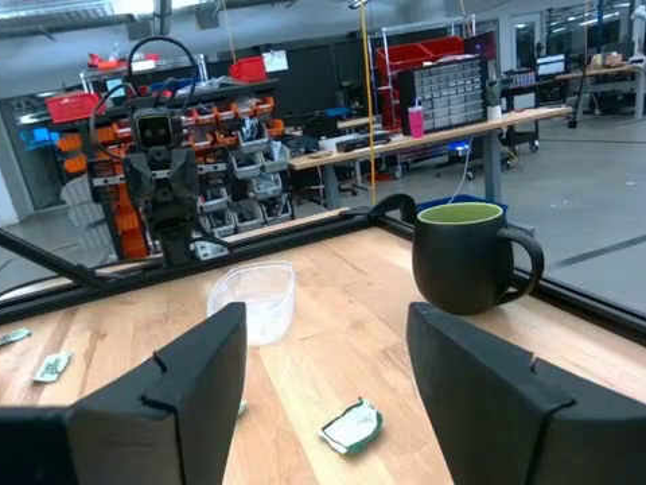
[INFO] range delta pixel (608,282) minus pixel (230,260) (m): 1.40
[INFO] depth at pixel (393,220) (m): 0.80
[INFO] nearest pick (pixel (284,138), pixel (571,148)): pixel (284,138)
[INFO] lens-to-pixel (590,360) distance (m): 0.38
